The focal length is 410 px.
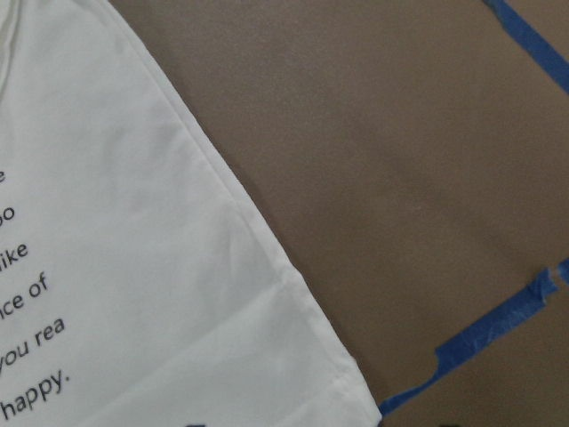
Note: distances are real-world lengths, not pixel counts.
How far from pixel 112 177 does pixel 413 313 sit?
160mm

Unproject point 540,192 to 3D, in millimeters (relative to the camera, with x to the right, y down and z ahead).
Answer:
(109, -8, 175)

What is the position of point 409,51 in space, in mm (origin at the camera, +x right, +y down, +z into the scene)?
(60, -78, 199)

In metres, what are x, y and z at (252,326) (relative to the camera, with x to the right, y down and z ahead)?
(-0.014, 0.051, 0.182)

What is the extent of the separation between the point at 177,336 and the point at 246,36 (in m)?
0.15

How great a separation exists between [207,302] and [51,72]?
16.1 centimetres

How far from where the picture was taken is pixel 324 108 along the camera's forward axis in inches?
7.89

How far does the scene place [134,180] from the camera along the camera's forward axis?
0.683ft

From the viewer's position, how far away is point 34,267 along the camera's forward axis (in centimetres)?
20.6

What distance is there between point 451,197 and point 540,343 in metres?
0.07

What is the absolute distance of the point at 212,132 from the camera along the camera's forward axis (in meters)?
0.21

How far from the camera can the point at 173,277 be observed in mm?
193

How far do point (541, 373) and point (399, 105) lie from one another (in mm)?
127

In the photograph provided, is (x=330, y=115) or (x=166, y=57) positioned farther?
(x=166, y=57)

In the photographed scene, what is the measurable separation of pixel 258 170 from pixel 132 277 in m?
0.08

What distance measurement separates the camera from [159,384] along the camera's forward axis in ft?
0.60

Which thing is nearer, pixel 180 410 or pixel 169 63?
pixel 180 410

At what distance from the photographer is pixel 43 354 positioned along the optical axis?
0.639 ft

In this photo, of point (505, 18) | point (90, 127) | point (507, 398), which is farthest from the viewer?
point (90, 127)

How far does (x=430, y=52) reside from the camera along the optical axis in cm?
19.7

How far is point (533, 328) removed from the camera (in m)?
0.16

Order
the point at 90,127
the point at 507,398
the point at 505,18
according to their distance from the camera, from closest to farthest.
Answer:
1. the point at 507,398
2. the point at 505,18
3. the point at 90,127
